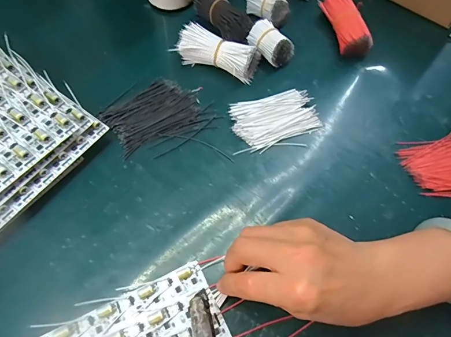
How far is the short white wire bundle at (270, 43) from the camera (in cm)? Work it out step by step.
Edge pixels: (252, 26), (290, 60)
Actual size ≈ 6.1 cm
Size in the image = √((290 - 252)² + (60 - 26)²) = 51 px
Focal length ≈ 340 px
Distance = focal length · actual size / size in the image = 340 · 6.1 / 51 = 40.7 cm
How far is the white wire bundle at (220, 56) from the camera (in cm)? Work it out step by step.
Edge pixels: (178, 39), (255, 70)
Actual size ≈ 9.8 cm
Size in the image = √((255 - 178)² + (70 - 39)²) = 83 px
Distance = focal length · actual size / size in the image = 340 · 9.8 / 83 = 40.1 cm
